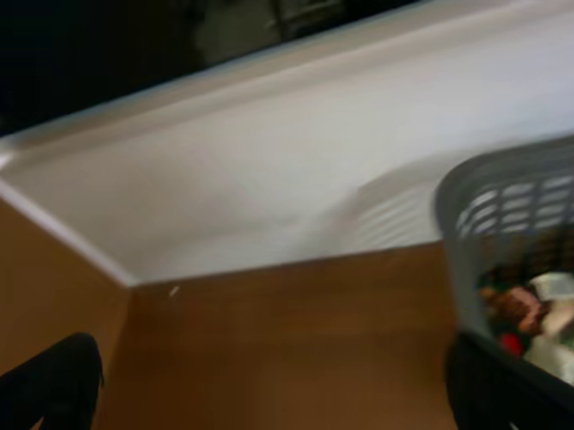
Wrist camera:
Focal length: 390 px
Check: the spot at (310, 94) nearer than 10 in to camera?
no
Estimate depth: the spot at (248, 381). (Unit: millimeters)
Around 631 mm.
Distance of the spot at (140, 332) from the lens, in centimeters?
Estimated at 76.8 cm.
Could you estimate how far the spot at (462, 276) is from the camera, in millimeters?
Roughly 340 mm.
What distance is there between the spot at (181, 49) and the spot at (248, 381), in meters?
Approximately 0.504 m.
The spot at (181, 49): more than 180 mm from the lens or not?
yes
